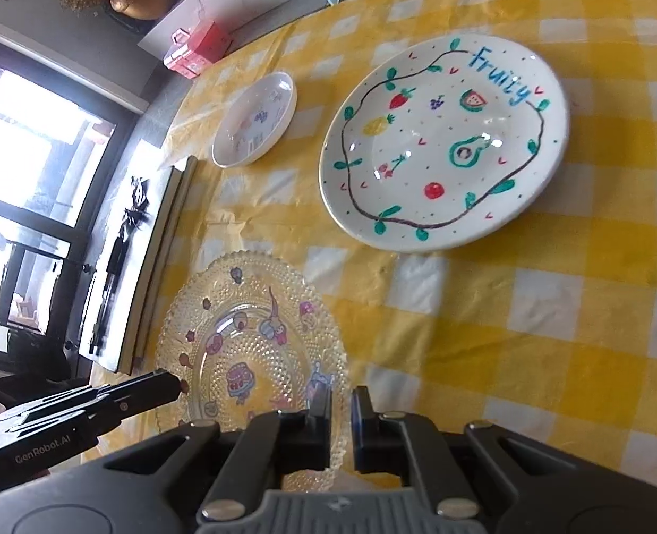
Q: Find the depth of the spot at pixel [70, 128]. Report lengths in inches. Reply in plain English.
A: It's 78.5 inches away.
Q: Which one is less deep in the scene, the spot at pixel [399, 294] or the spot at pixel [351, 127]? Reply in plain English.
A: The spot at pixel [399, 294], by the look of it.
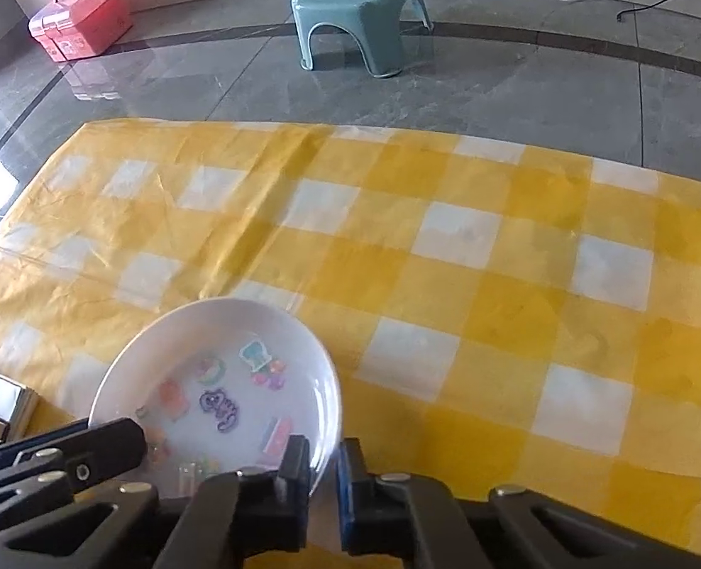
Q: Find the depth of the spot at pixel [496, 257]. Report lengths in inches. Reply in plain English.
A: It's 7.6 inches away.
Q: Which one is less deep in the scene, the spot at pixel [432, 211] or the spot at pixel [163, 203]? Reply in plain English.
A: The spot at pixel [432, 211], by the look of it.
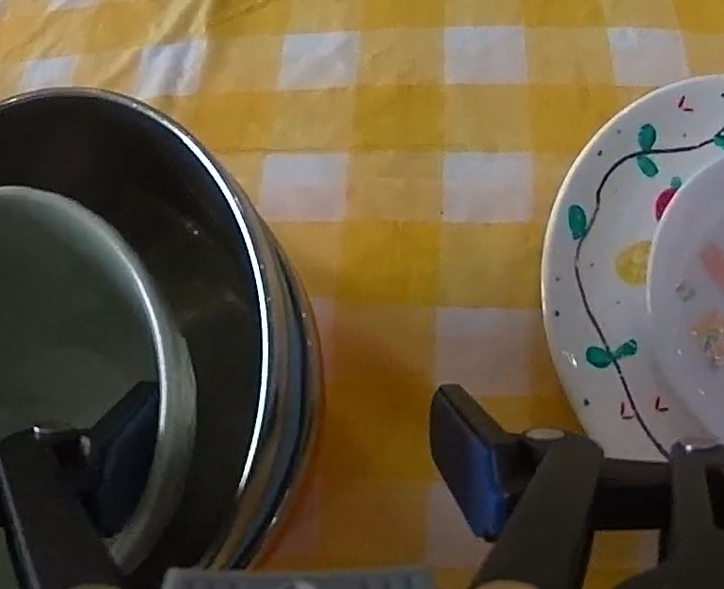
Q: Find the depth of the spot at pixel [97, 162]. Report lengths in inches. Reply in plain English.
A: It's 5.6 inches away.
Q: Which one is less deep in the scene, the spot at pixel [57, 44] or the spot at pixel [372, 368]? Reply in plain English.
A: The spot at pixel [372, 368], by the look of it.
